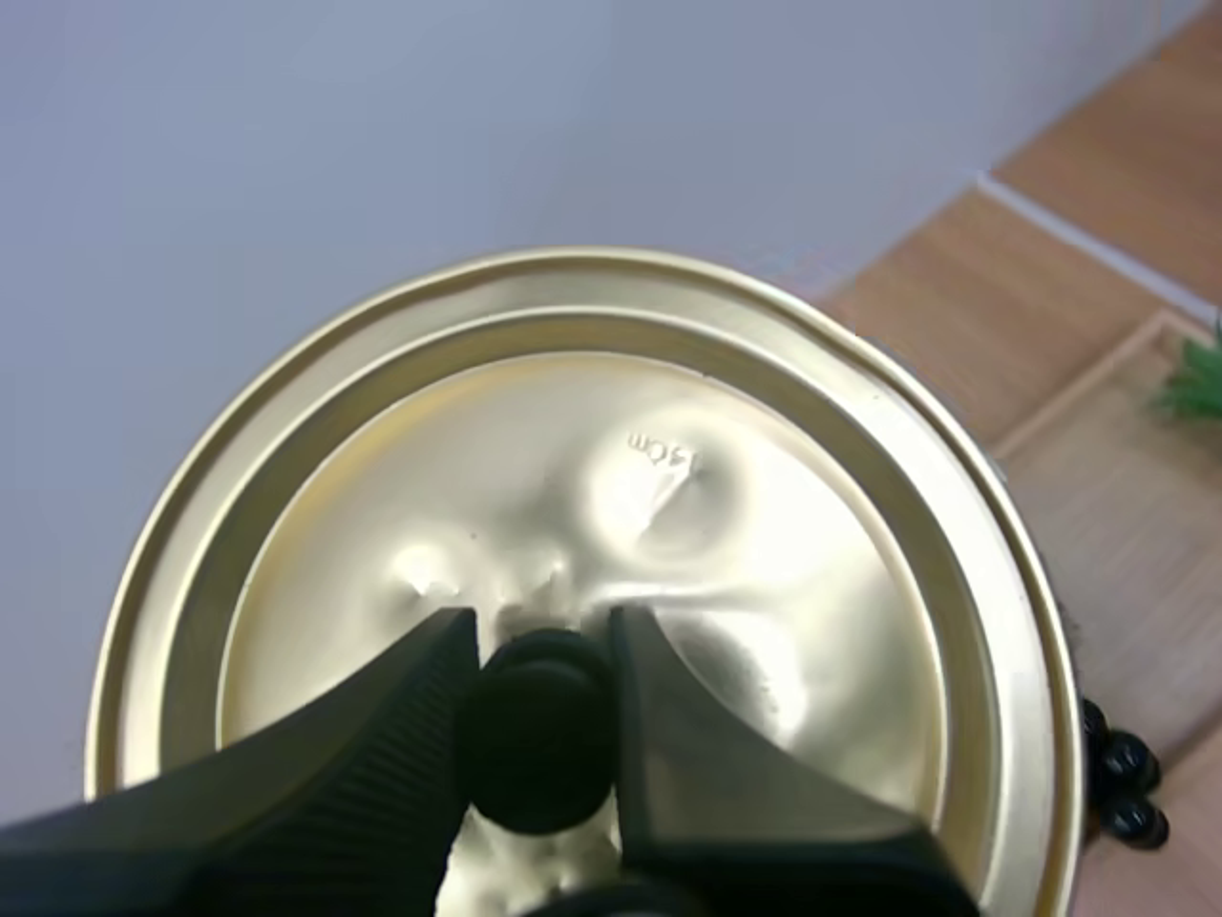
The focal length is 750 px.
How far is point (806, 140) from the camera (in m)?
0.360
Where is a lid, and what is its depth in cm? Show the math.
Position in the image: (548, 438)
Edges: (162, 495), (1054, 614)
Size in the image = √((1054 − 162)² + (614 − 495)²) = 900 px
True size ≈ 17.0 cm
Distance = focal length × true size / size in the image = 750 × 17.0 / 900 = 14.2 cm
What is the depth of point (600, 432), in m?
0.149
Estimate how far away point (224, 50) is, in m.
0.195
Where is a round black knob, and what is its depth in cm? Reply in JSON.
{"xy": [1131, 820], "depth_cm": 29.9}
